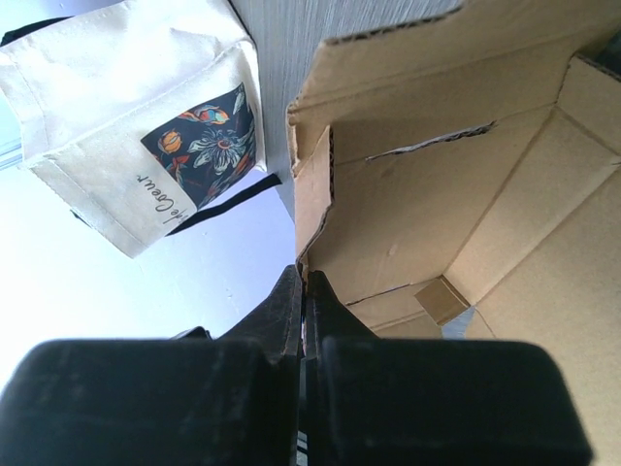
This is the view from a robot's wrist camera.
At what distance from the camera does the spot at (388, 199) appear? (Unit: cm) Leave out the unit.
14.2

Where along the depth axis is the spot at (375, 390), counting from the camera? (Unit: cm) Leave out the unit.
3.2

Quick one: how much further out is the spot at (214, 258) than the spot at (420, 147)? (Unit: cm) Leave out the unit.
60.5

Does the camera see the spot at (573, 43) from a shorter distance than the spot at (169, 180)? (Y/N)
Y

